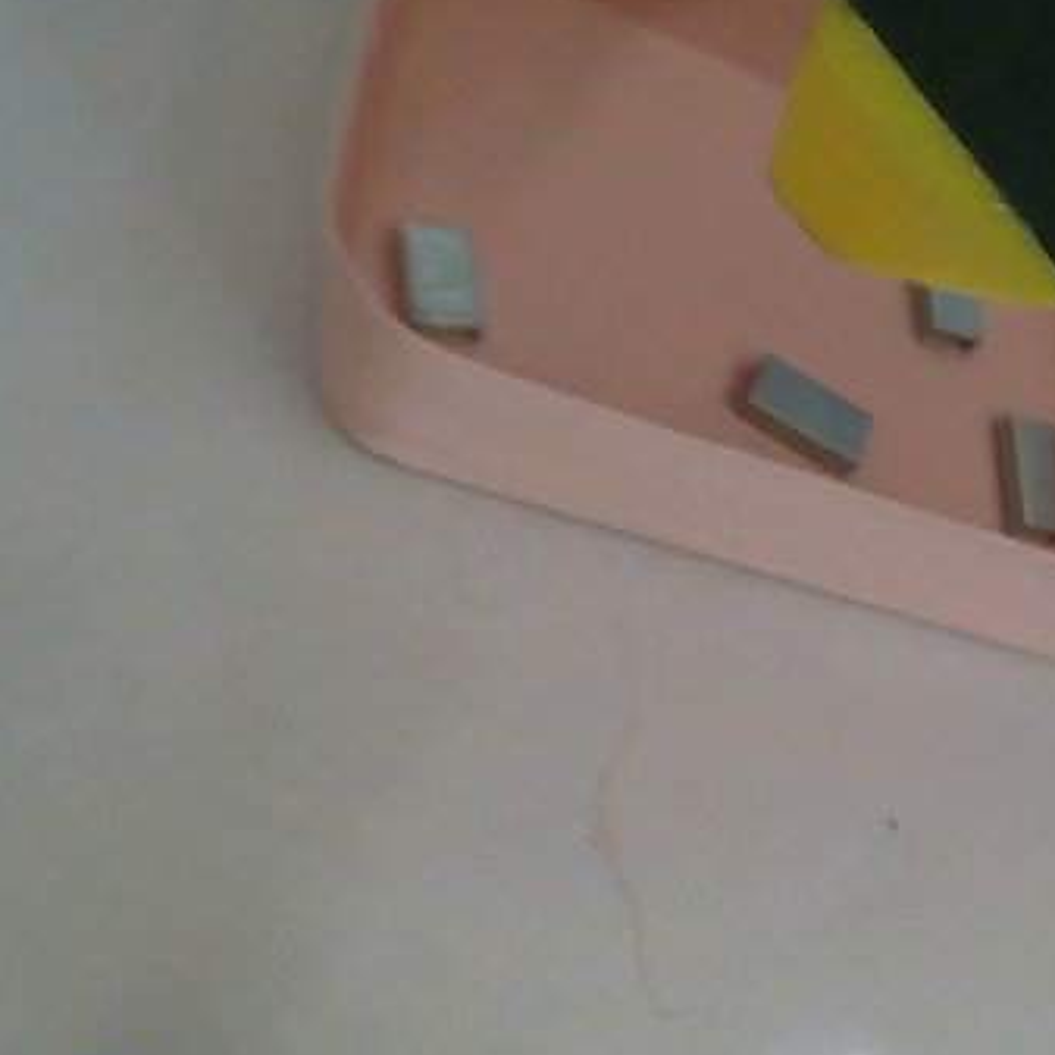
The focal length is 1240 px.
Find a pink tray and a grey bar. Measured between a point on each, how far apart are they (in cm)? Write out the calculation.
Pink tray: pixel (571, 86), depth ≈ 24.0 cm
Grey bar: pixel (787, 405), depth ≈ 23.3 cm
Gap in the image plane ≈ 7.7 cm
Depth gap = 24.0 - 23.3 = 0.7 cm
Straight-line distance = sqrt(gap in the image plane^2 + depth gap^2) = sqrt(7.7^2 + 0.7^2) = 7.7 cm
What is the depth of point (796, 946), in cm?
20.4
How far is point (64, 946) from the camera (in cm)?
15.9
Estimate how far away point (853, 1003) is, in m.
0.205
